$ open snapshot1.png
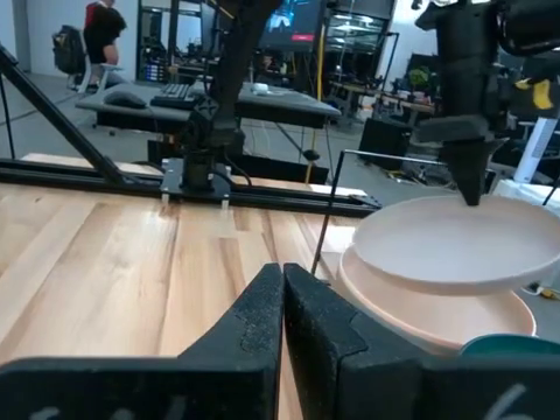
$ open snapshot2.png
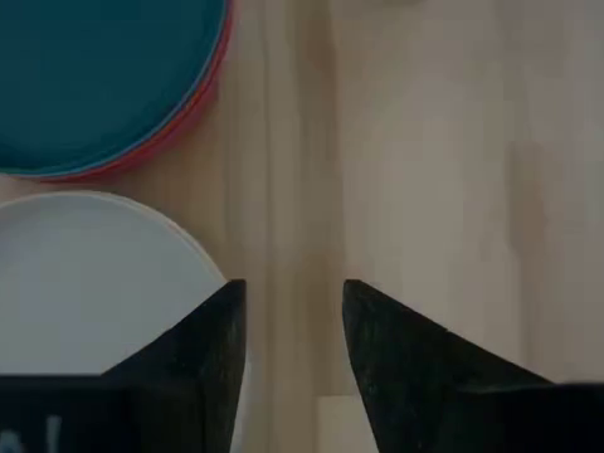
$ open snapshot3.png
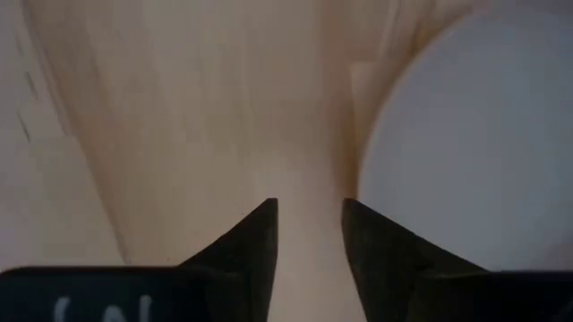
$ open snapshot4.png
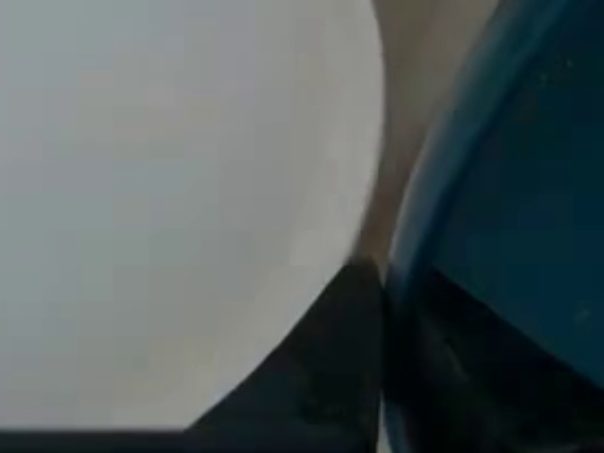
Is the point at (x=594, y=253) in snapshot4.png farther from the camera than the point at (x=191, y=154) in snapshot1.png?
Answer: No
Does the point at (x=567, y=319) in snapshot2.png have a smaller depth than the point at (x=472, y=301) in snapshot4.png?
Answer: No
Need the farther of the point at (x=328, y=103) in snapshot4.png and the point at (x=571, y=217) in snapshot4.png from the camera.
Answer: The point at (x=328, y=103) in snapshot4.png
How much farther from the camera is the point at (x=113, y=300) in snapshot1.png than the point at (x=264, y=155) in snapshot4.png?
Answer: 0.204 m
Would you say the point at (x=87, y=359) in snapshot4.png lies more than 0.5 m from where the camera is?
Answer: No
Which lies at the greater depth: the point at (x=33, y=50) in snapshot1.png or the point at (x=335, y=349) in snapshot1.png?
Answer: The point at (x=33, y=50) in snapshot1.png
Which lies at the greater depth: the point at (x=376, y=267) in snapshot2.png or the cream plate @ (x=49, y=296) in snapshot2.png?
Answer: The point at (x=376, y=267) in snapshot2.png
